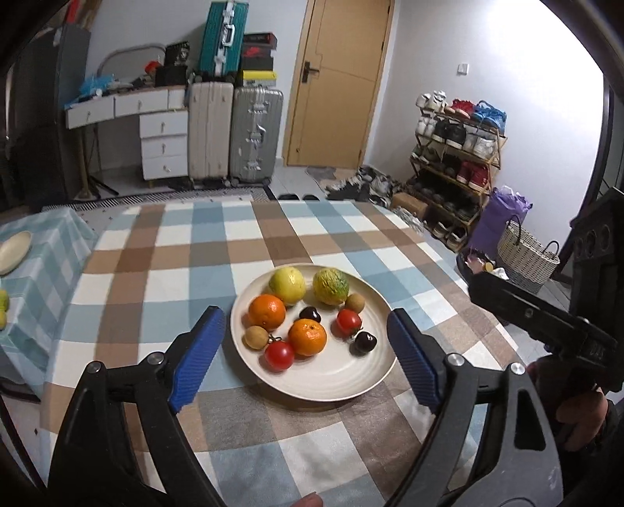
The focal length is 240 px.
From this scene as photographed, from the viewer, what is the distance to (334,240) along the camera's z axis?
462mm

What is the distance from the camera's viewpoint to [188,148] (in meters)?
1.46

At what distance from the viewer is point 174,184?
5.272 ft

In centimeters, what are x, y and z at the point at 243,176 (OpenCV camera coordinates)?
(-47.1, -51.1, 172.7)

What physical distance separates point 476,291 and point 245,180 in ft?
5.95

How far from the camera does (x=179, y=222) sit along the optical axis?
16.87 inches

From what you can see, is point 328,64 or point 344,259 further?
point 328,64

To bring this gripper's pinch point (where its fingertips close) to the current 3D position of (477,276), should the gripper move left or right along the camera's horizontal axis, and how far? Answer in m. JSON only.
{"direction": "right", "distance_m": 0.095}

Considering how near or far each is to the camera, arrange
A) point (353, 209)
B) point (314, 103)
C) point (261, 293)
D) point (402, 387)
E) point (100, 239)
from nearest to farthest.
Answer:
point (402, 387), point (261, 293), point (100, 239), point (353, 209), point (314, 103)

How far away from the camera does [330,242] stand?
17.86 inches

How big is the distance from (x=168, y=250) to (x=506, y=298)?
42.7 centimetres

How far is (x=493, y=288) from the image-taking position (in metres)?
0.10

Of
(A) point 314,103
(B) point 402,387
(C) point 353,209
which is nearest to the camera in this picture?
(B) point 402,387

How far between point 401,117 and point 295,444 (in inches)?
105.72

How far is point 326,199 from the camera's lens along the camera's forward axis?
6.111 ft

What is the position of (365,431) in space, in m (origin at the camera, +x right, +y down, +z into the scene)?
(0.060, 0.187, 0.179)

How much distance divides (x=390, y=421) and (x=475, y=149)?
1.61m

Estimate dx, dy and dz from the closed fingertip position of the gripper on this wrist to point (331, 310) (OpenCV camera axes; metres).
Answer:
(0.035, 0.053, 0.178)

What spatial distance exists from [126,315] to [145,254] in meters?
0.13

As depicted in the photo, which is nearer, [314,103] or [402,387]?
[402,387]

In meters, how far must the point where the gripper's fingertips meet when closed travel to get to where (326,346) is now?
0.16

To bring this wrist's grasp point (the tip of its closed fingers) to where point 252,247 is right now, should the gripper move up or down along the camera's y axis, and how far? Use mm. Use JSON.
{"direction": "up", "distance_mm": 29}

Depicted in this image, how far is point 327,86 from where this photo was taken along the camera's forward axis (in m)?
2.04

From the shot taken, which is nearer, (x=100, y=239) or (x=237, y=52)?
(x=100, y=239)

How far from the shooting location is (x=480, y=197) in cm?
127.6

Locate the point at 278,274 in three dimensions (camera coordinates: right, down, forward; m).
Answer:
(-0.032, 0.037, 0.287)

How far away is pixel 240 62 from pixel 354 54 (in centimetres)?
130.3
